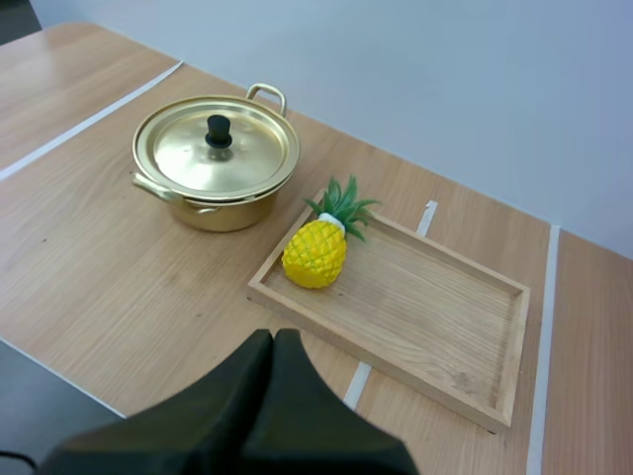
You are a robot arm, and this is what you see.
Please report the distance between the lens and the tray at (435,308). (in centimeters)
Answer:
40.1 centimeters.
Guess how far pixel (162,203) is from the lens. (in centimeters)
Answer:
43.9 centimeters.
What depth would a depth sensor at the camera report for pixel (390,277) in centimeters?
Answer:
41.6 centimeters.
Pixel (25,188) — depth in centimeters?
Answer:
42.0 centimeters.
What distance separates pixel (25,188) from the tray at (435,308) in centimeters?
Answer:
46.4 centimeters.
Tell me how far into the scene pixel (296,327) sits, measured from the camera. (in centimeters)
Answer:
37.4 centimeters.
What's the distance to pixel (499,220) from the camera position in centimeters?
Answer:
51.2 centimeters.
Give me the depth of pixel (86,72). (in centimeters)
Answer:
56.2 centimeters.
